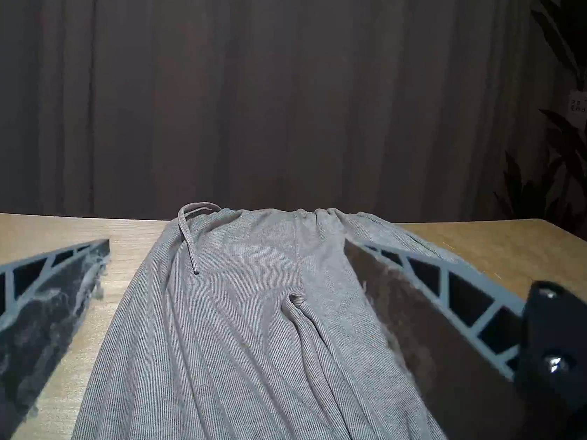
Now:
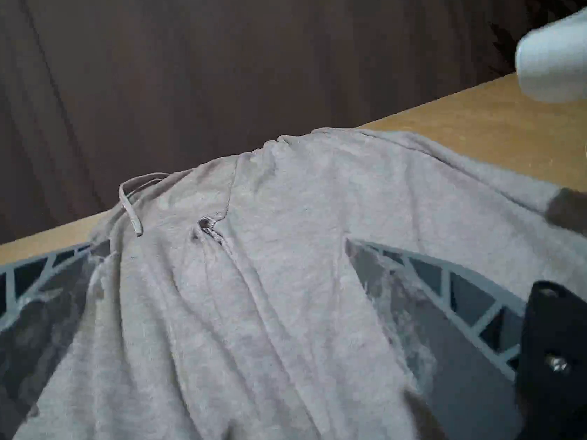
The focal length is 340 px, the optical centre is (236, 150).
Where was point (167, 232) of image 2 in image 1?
[233, 283]
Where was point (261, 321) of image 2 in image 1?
[370, 426]
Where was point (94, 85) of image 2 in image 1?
[134, 67]
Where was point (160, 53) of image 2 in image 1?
[209, 63]
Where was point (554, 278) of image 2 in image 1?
hidden
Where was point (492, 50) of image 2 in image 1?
[500, 177]
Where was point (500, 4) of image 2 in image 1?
[520, 138]
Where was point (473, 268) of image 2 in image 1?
hidden
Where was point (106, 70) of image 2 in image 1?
[151, 57]
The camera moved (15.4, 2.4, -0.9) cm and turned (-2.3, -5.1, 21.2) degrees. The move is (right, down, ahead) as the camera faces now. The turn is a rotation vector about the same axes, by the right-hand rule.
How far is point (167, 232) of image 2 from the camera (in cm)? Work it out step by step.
In image 1: (233, 283)
Lens distortion: small
Without the rotation = (233, 283) rotated by (2.3, 5.1, -21.2) degrees = (308, 256)
Disparity in x = 308 - 167 = 141 px
Pixels from centre = 308 - 236 = 72 px
Depth = (focal length * move right - pixels from centre * move ahead) / disparity = (340 * 15.4 - 72 * (-0.9)) / 141 = (5236 - (-64.8)) / 141 = 5300.8 / 141 = 37.6 cm
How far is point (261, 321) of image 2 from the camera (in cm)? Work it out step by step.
In image 1: (370, 426)
Lens distortion: too large to triangulate
Depth by eye: about 20.7 cm
